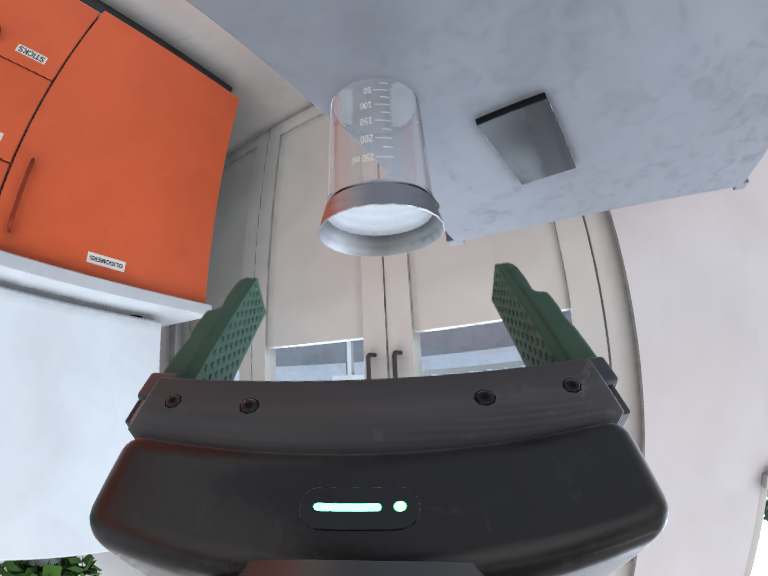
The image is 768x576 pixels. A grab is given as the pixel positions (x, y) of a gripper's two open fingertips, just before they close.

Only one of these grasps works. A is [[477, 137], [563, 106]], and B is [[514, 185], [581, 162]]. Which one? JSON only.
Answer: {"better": "A", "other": "slips"}

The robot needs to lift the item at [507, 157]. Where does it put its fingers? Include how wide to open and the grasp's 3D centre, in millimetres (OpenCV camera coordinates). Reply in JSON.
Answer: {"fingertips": [[491, 158], [573, 129]], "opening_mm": 86, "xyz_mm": [138, -135, 291]}

